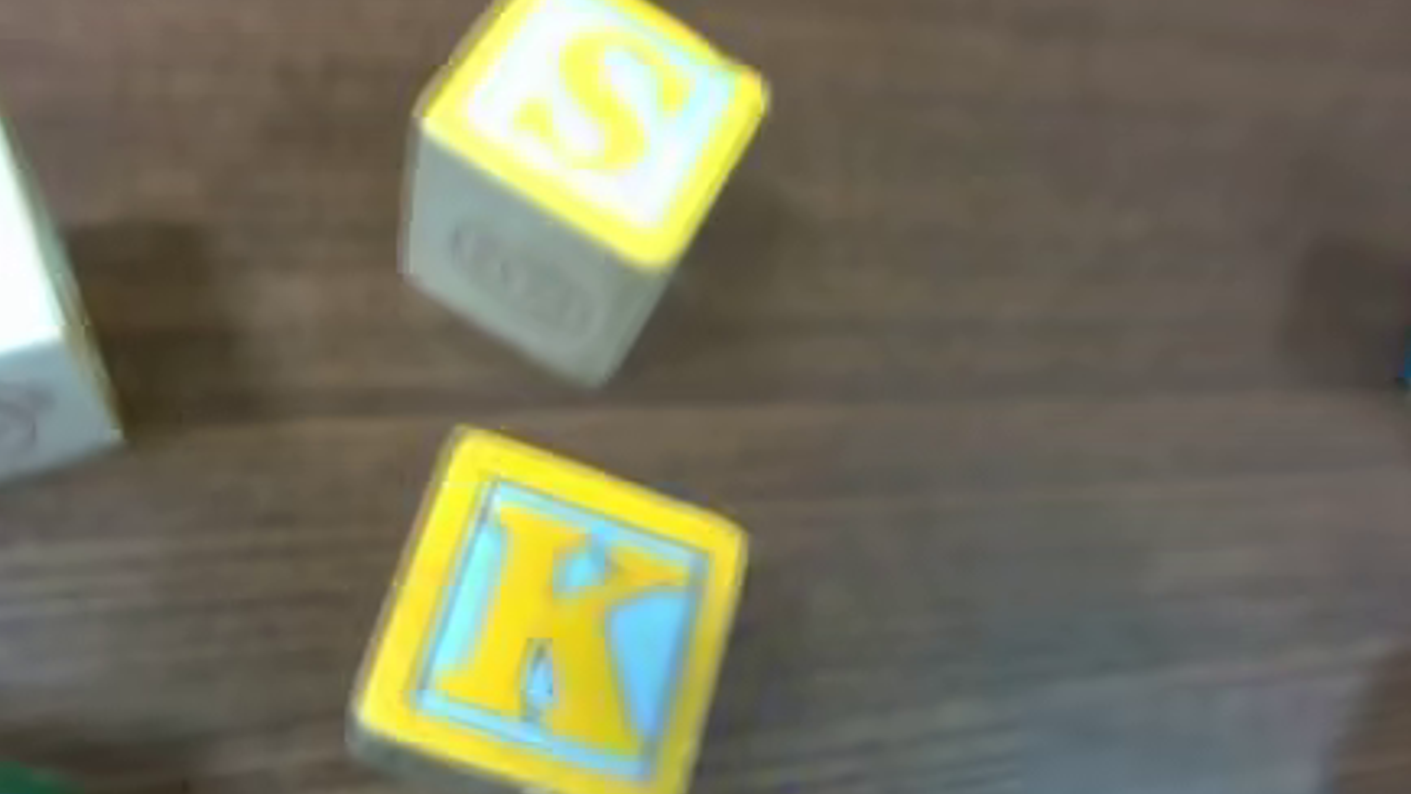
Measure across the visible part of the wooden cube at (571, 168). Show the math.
True span ~ 3.2 cm
Endpoints: (433, 86), (690, 240)
Span in pixels = sqrt((690 - 433)**2 + (240 - 86)**2) = 300 px
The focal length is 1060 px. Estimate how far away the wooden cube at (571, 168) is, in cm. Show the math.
Distance = focal length * true span / span in pixels = 1060 * 3.2 / 300 = 11.3 cm
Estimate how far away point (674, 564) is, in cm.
10.1
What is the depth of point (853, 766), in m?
0.135
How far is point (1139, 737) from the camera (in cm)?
14.5
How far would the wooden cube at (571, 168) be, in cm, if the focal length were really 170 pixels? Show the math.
Distance = focal length * true span / span in pixels = 170 * 3.2 / 300 = 1.8 cm
